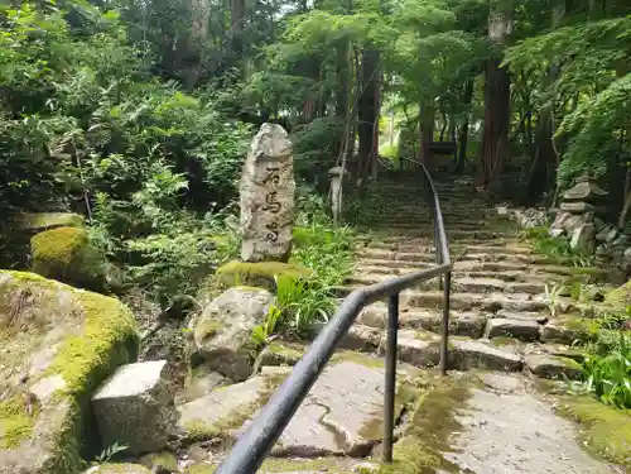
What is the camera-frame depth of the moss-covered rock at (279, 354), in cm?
371.8
